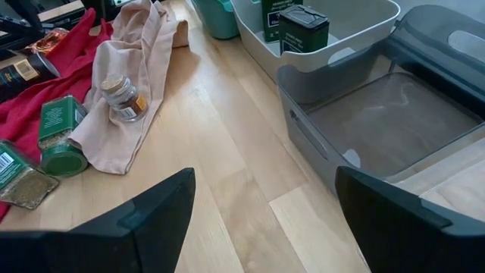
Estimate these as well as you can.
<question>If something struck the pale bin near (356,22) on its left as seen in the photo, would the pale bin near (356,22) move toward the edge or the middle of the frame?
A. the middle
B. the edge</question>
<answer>B</answer>
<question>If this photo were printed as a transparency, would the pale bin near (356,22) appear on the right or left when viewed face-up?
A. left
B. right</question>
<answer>B</answer>
